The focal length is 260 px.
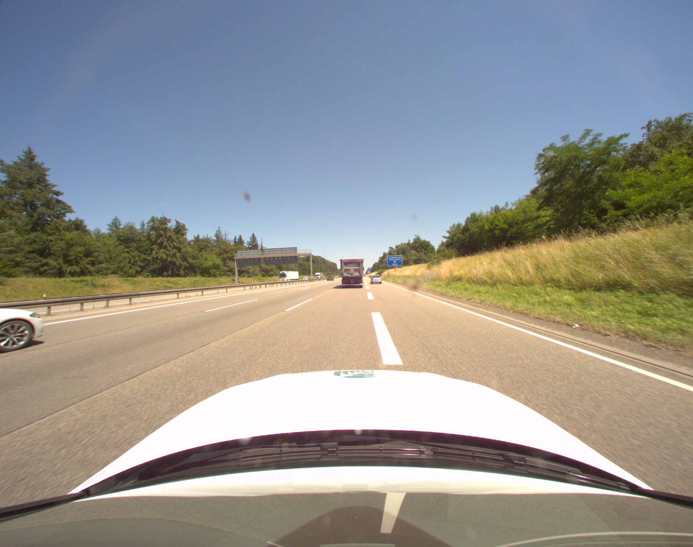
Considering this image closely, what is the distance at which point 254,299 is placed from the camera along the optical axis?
59.3 ft

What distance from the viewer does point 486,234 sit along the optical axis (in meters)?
44.2

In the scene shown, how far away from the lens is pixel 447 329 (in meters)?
7.10

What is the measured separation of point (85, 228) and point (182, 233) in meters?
18.5

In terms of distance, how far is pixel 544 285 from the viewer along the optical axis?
1070cm

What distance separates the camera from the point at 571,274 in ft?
31.9

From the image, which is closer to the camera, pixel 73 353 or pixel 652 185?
pixel 73 353

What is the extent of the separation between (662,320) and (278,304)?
13.6 metres

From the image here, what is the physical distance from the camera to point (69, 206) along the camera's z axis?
193ft

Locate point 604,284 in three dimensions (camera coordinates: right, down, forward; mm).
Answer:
(7949, 387, 8151)

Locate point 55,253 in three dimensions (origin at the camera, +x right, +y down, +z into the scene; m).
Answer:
(-53.80, -3.29, 47.10)

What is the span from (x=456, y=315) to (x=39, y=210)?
80.9 metres

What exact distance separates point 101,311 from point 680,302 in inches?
818

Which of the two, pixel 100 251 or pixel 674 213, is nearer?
pixel 674 213

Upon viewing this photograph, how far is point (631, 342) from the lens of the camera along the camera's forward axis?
525 centimetres

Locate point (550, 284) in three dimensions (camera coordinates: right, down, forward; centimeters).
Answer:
(798, 51, 1037)

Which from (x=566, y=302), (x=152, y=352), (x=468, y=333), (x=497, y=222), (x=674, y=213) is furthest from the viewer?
(x=497, y=222)

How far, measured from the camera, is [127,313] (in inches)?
458

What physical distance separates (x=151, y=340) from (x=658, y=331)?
11.3 m

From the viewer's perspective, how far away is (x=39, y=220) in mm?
52758

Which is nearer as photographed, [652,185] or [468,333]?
[468,333]

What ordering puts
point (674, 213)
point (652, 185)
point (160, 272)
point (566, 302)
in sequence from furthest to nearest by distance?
1. point (160, 272)
2. point (652, 185)
3. point (674, 213)
4. point (566, 302)

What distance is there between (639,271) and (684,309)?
7.18ft
